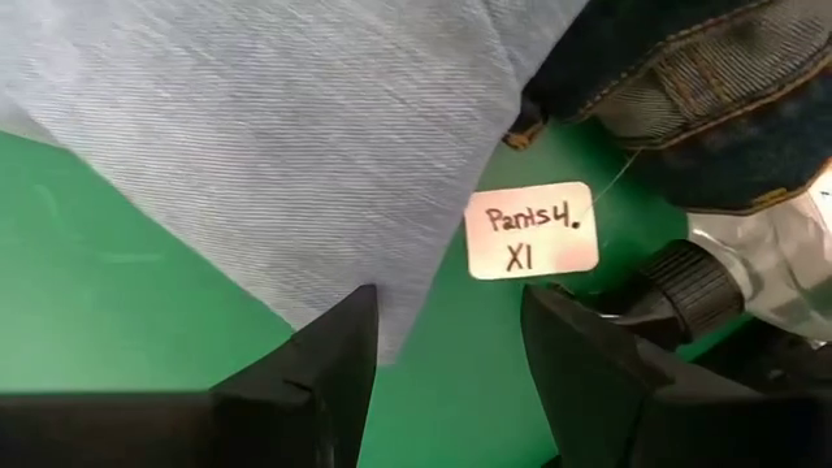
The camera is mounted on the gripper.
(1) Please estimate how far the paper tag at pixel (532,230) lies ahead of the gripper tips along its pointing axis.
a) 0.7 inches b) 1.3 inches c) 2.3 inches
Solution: c
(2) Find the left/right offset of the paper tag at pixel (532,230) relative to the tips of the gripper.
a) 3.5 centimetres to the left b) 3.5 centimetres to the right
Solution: b
